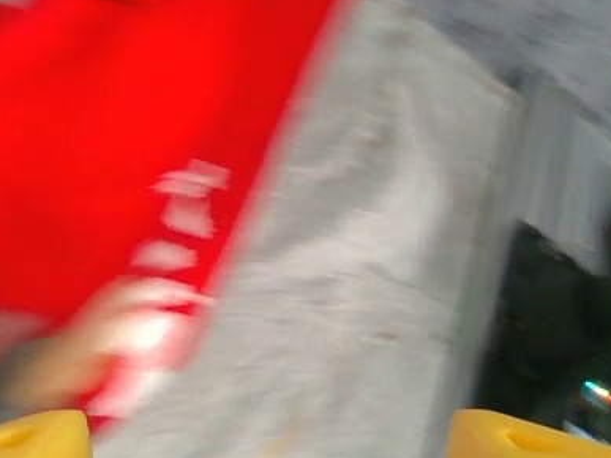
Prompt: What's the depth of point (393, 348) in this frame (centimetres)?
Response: It's about 36.5cm away.

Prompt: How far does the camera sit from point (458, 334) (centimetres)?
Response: Close to 39.8cm.

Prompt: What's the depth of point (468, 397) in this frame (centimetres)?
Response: Roughly 37.8cm from the viewpoint.

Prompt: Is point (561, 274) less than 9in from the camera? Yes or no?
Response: no

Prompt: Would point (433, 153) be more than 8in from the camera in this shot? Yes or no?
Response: yes

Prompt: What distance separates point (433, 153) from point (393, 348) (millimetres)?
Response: They're about 166mm apart.

